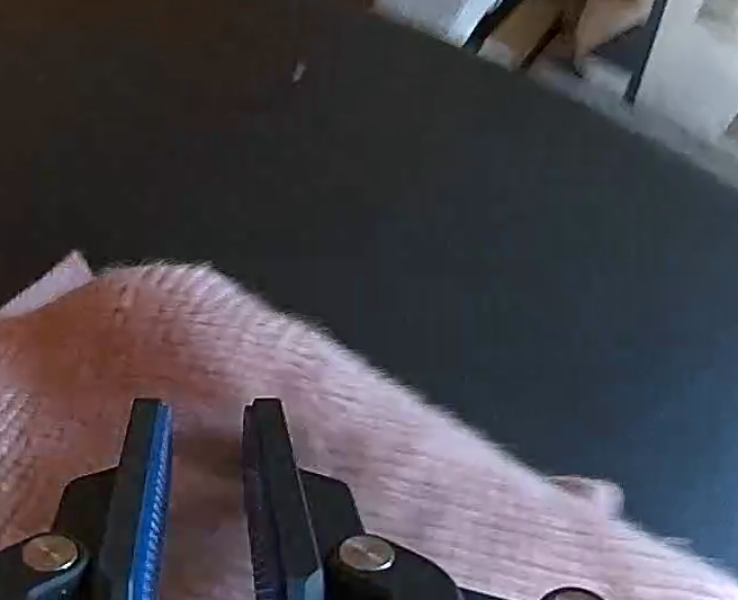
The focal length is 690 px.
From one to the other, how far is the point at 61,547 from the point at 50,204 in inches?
8.15

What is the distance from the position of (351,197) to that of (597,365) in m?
0.115

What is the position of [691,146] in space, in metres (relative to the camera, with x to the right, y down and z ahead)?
(0.324, -0.137, 0.616)

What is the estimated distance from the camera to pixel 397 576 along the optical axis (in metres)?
0.078

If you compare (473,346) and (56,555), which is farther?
(473,346)

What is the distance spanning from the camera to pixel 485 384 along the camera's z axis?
22.7cm

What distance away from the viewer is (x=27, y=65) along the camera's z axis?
30.3 cm

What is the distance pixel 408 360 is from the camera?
0.229m

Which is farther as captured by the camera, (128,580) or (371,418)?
(371,418)

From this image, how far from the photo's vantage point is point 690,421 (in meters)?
0.228

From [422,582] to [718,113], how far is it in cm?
64.5

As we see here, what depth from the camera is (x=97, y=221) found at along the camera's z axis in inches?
9.71

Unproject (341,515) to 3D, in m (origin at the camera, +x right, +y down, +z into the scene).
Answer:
(-0.003, 0.030, 0.095)

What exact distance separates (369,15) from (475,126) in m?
0.103

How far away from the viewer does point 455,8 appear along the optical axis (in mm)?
406

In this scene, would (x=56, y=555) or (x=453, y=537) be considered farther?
(x=453, y=537)

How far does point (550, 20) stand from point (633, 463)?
61.7cm

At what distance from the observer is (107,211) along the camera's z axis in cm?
25.1

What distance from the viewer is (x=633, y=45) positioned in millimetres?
606

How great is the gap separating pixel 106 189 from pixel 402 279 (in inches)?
4.80

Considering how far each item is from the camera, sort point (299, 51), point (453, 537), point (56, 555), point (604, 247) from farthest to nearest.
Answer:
point (299, 51) > point (604, 247) > point (453, 537) > point (56, 555)

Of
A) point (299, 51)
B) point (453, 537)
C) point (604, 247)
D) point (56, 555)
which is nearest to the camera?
point (56, 555)

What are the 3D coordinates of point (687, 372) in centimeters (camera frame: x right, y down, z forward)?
(12.2, 2.9, 24.1)
